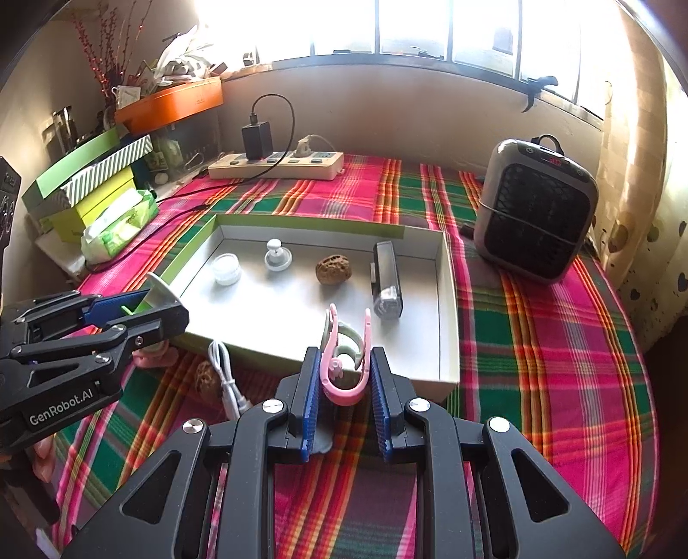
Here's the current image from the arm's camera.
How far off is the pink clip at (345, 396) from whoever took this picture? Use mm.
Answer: Roughly 99 millimetres
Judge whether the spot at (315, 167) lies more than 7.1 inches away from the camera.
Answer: Yes
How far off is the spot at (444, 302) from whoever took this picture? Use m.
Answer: Roughly 0.193 metres
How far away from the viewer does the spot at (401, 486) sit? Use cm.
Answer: Roughly 12.0 centimetres
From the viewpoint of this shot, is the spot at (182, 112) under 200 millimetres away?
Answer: No
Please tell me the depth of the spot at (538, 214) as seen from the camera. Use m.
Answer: Roughly 0.182 metres
